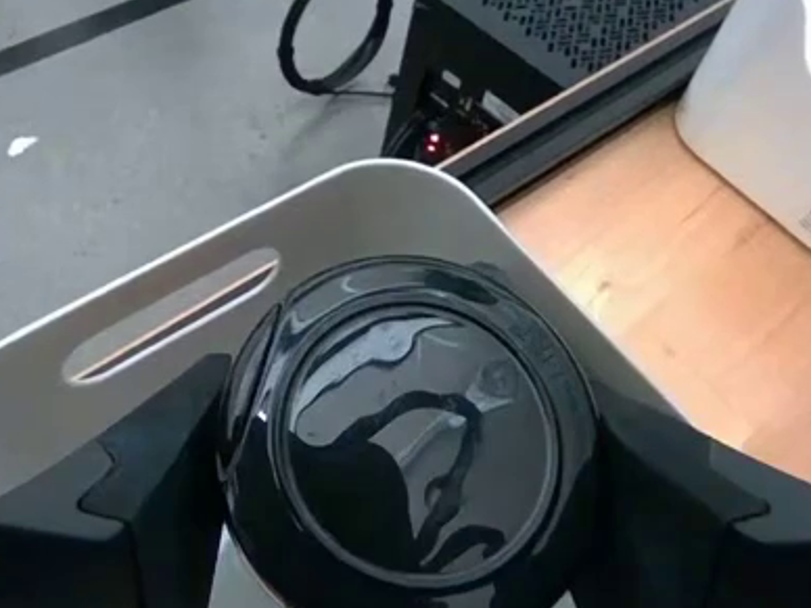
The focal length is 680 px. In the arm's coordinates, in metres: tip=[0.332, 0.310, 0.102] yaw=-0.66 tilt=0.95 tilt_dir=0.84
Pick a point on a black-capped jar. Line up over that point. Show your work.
Black-capped jar: pixel (406, 443)
Where the gripper would land: (375, 396)
Gap right in the picture ≈ -0.002 m
Gap up in the picture ≈ -0.018 m
Picture right, in the arm's axes = (cos(yaw), sin(yaw)) = (cos(-0.66), sin(-0.66)) = (0.790, -0.613)
Picture up, in the arm's axes = (-sin(yaw), cos(yaw)) = (0.613, 0.790)
Move = gap right × picture right + gap up × picture up = -0.002 × (0.790, -0.613) + (-0.018) × (0.613, 0.790) = (-0.013, -0.013) m
Target = tip + move = (0.332, 0.310) + (-0.013, -0.013) = (0.319, 0.297) m
Length of the move = √((-0.013)² + (-0.013)²) = 0.018 m
Already lined up (within 0.02 m)? 0.018 < 0.02, so yes
